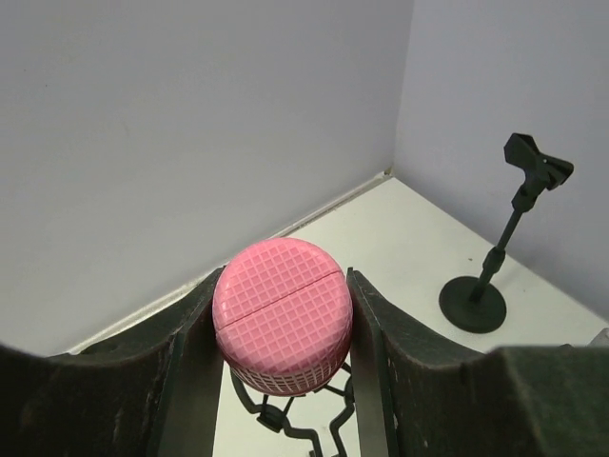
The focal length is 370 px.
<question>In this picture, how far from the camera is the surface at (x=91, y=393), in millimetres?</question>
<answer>50 mm</answer>
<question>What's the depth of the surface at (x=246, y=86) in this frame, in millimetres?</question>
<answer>562 mm</answer>
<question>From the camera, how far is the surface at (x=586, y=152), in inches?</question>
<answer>22.1 in</answer>
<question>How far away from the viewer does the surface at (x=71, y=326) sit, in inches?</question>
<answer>24.3 in</answer>
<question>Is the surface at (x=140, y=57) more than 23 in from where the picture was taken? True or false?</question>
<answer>False</answer>
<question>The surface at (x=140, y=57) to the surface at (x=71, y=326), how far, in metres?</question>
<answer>0.448 m</answer>
